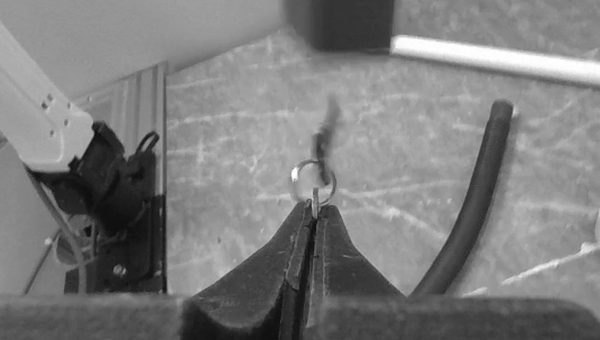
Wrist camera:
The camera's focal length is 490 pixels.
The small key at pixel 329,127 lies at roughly 59.8 cm from the camera.
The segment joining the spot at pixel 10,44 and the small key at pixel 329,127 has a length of 33.5 cm.
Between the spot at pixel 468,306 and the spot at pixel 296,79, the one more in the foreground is the spot at pixel 468,306.
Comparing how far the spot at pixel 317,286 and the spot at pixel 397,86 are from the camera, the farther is the spot at pixel 397,86.
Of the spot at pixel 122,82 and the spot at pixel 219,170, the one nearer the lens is the spot at pixel 219,170.
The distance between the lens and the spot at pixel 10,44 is 43.1 cm.
